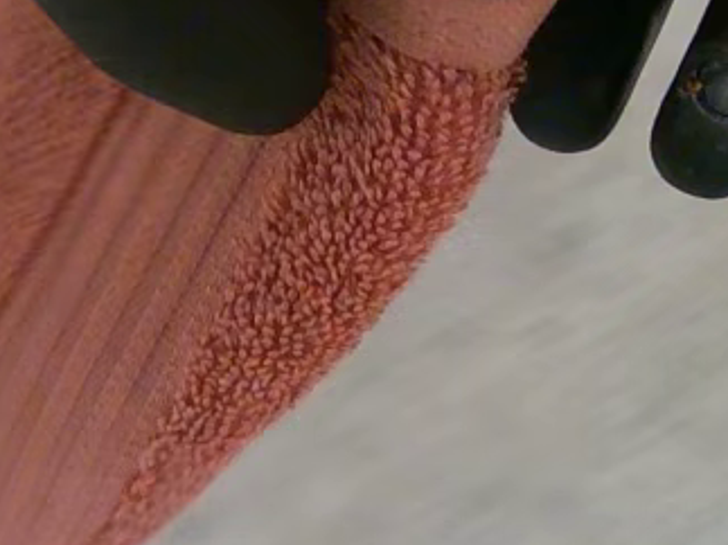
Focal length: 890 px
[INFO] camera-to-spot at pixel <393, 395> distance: 0.613 meters
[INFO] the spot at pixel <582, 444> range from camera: 0.580 meters
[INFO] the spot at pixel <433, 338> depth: 0.609 meters
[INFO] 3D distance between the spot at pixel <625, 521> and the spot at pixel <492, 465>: 0.090 meters
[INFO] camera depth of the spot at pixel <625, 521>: 0.569 meters
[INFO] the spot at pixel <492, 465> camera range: 0.592 meters
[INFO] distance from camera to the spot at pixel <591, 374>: 0.582 meters
